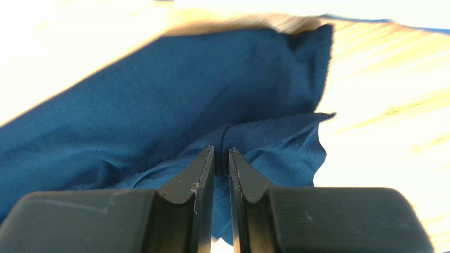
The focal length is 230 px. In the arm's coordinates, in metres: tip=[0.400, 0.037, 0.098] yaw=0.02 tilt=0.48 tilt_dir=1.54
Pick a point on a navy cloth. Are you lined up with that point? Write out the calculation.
Navy cloth: pixel (220, 90)
Spot straight below the gripper: (220, 112)
Gap right in the image ≈ 0.001 m
Gap up in the image ≈ 0.022 m
Image right, in the arm's axes = (cos(yaw), sin(yaw)) = (cos(0.02), sin(0.02)) = (1.000, 0.020)
Image up, in the arm's axes = (-sin(yaw), cos(yaw)) = (-0.020, 1.000)
Move = gap right · image right + gap up · image up = 0.001 · (1.000, 0.020) + 0.022 · (-0.020, 1.000) = (0.001, 0.022) m
New position = tip + move = (0.400, 0.037) + (0.001, 0.022) = (0.401, 0.059) m
Distance to move = √(0.001² + 0.022²) = 0.022 m
Lined up (within 0.02 m)? 0.022 ≥ 0.02, so no
